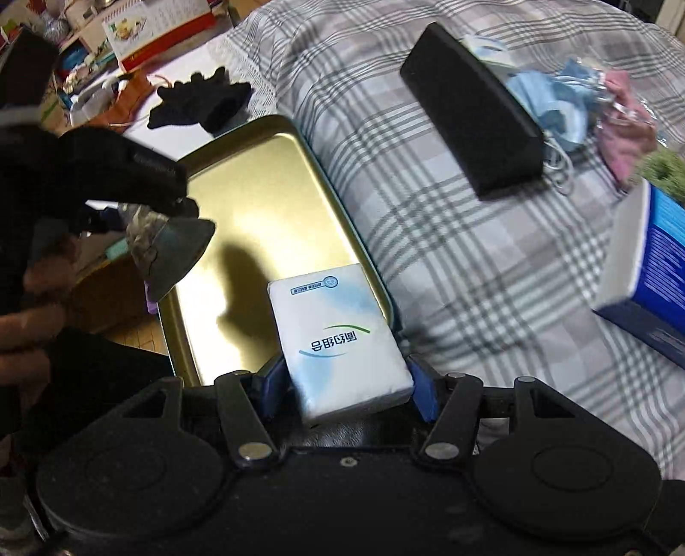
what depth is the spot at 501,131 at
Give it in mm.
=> 181 millimeters
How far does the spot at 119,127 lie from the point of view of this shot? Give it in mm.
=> 428 millimeters
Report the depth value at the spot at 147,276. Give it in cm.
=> 19.8 centimeters
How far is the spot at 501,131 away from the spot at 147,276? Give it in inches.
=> 10.5 inches
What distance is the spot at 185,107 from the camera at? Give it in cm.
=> 39.5 centimeters
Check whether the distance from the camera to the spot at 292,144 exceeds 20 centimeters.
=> yes
